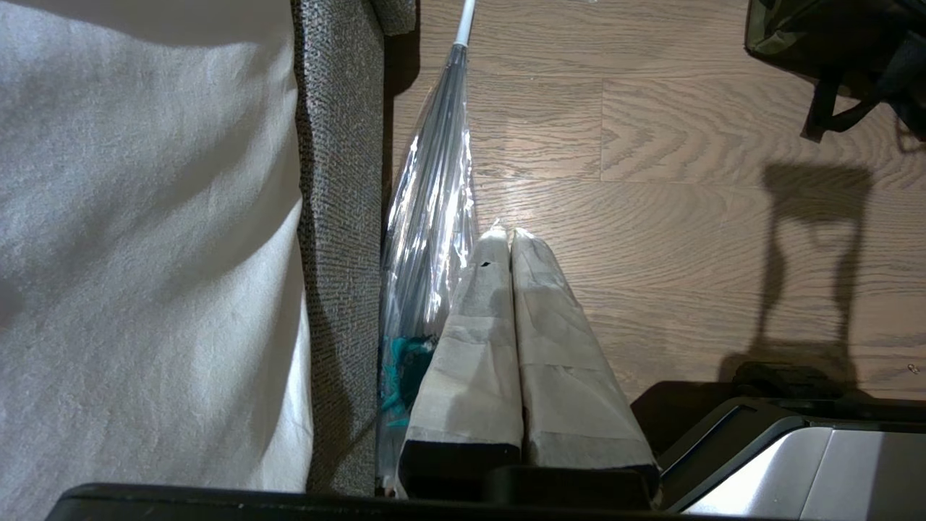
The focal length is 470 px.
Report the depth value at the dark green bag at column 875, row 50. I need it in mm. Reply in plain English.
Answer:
Estimated at 496 mm.
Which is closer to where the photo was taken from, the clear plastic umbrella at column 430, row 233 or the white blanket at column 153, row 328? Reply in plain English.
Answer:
The white blanket, by the look of it.
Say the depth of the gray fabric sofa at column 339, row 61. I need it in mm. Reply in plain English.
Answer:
It's 319 mm away.
